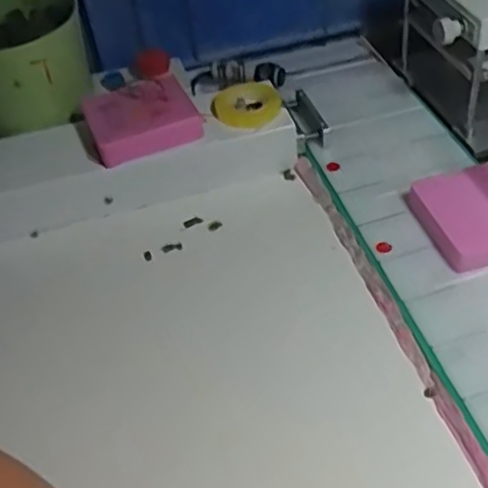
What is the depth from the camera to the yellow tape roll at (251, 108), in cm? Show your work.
Opposite edges: (211, 105), (282, 105)
Actual size across the line of sight ≈ 5.7 cm
Size in pixels = 282 − 211 = 71 px
Focal length ≈ 700 px
Distance from the camera = focal length × actual size ÷ size in pixels = 700 × 5.7 ÷ 71 = 56.2 cm
